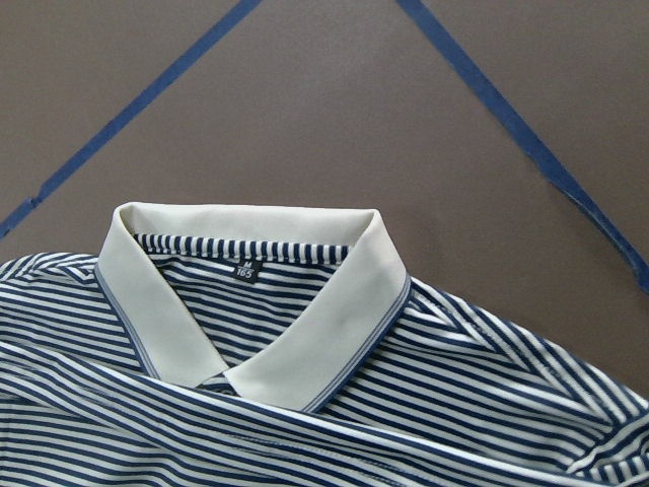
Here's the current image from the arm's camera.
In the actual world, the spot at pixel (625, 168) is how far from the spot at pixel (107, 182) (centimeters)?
About 29.5 cm.
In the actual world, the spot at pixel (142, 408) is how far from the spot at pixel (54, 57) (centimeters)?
About 24.4 cm.
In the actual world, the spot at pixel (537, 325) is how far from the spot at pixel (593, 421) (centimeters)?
About 4.8 cm.
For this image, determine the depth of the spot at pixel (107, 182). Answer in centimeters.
About 30.3 cm.
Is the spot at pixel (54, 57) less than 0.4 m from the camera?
Yes.
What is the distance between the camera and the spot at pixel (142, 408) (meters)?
About 0.251 m.
